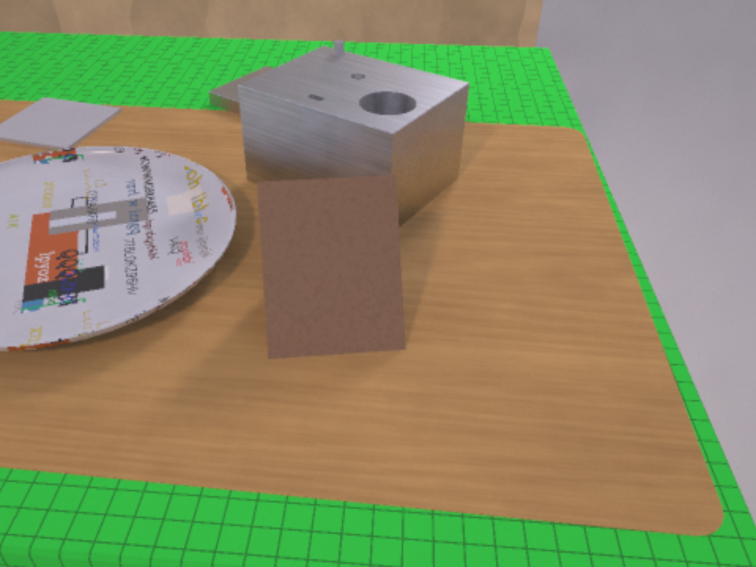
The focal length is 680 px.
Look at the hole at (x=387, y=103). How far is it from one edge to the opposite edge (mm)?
About 35 mm
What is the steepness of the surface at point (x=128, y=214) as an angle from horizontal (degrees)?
About 0 degrees
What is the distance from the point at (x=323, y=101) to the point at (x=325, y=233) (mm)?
About 113 mm
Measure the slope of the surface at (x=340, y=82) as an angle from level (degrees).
About 0 degrees
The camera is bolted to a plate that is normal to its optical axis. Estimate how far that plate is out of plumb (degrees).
About 38 degrees
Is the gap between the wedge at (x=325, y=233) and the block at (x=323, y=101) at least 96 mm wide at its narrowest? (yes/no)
No
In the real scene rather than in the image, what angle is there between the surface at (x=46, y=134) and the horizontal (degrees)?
About 0 degrees
